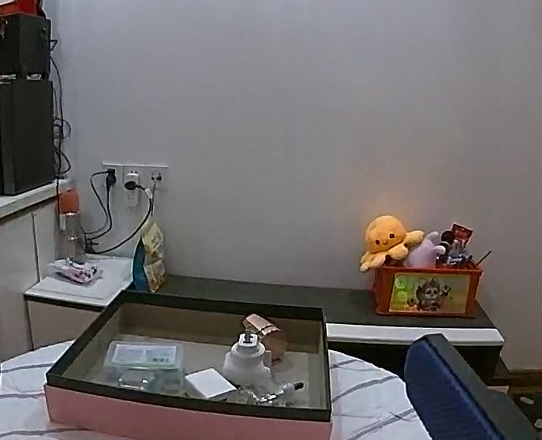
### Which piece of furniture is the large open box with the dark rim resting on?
A table

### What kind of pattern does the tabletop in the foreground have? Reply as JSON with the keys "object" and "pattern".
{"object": "tabletop", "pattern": "marble-like grey veins on white"}

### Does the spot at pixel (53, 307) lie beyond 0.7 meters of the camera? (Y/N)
Y.

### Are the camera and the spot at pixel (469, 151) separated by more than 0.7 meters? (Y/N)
Y.

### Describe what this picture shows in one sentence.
An open pink box with a dark rim holds a white bottle, a clear case and other small items on a table, with a low cabinet behind it bearing plush toys in a red box against a plain grey wall.

